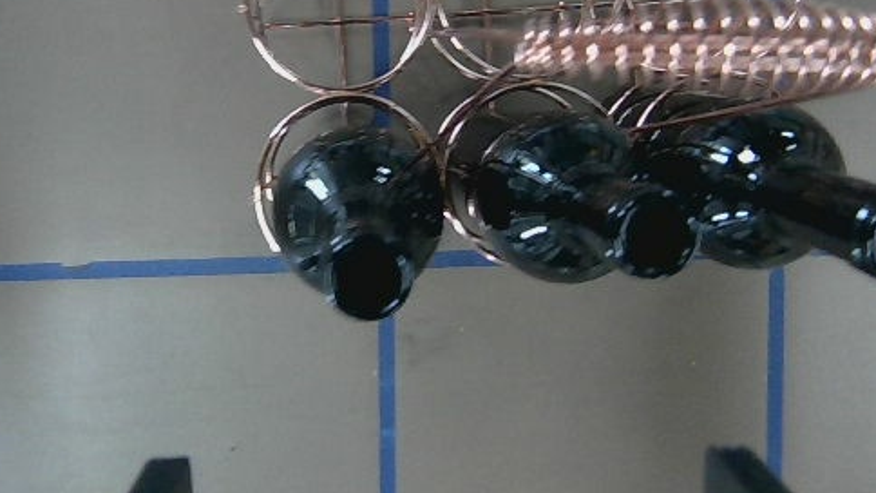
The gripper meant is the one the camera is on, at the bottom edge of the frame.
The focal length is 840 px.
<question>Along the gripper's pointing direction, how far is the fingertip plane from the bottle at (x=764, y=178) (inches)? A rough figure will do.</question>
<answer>About 6 inches</answer>
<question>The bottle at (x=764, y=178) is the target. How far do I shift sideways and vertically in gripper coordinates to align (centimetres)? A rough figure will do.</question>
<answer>Right 13 centimetres, up 4 centimetres</answer>
